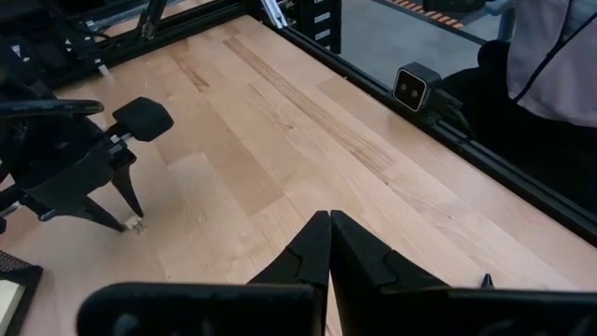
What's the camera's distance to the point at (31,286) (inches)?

11.2 in

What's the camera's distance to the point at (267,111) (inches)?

16.6 in

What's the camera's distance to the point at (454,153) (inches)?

13.6 in

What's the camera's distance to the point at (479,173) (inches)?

12.7 in

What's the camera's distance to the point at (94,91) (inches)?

19.3 in

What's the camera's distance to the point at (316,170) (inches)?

13.7 in

